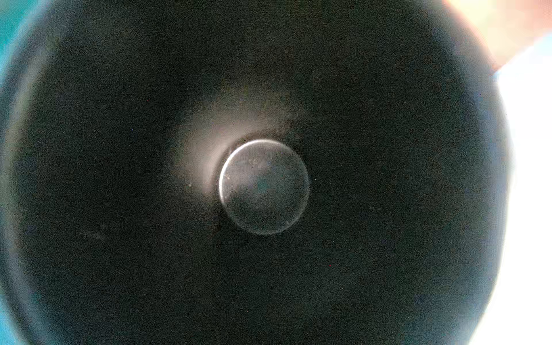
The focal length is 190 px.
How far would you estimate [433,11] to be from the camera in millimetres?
42

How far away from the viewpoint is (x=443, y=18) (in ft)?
0.137

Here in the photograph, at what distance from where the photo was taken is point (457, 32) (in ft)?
0.137

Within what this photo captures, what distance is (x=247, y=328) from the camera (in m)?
0.116

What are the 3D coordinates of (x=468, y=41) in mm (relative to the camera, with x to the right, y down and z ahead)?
(43, -30, 42)

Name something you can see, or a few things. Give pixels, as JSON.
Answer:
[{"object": "black cup", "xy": [120, 178]}]

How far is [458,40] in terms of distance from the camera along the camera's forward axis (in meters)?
0.042

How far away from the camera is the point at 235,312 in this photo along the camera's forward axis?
0.253 feet

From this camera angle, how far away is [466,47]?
1.67 inches

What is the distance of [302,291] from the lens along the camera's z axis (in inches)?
5.58

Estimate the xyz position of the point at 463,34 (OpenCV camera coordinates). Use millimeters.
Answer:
(41, -31, 42)
